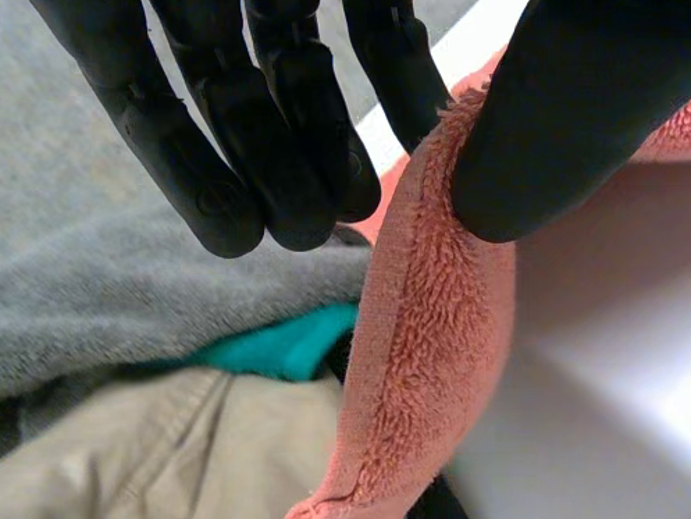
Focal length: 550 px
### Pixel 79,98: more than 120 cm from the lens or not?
No.

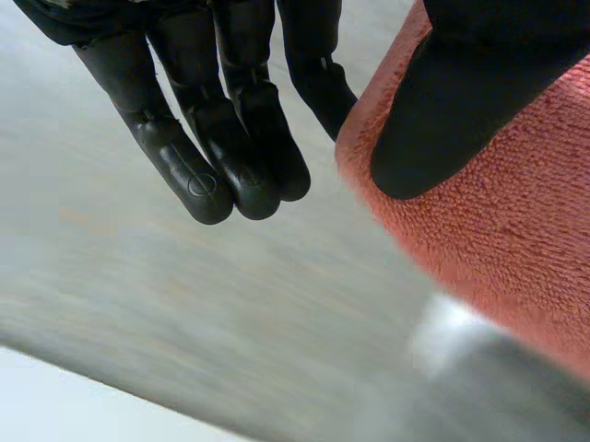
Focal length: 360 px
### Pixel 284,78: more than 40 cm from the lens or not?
Yes.

